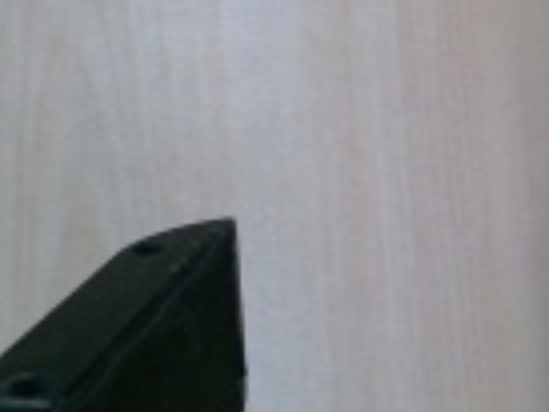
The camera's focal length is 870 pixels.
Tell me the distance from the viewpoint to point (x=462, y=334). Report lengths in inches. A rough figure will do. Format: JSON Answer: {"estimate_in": 8}
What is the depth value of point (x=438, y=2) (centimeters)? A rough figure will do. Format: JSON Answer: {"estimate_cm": 20}
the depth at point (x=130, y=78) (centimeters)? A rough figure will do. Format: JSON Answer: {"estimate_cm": 21}
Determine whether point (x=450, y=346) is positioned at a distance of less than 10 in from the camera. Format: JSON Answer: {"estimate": true}
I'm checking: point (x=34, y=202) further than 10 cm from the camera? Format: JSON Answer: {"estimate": true}
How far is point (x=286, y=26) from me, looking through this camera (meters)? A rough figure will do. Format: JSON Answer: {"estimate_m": 0.21}
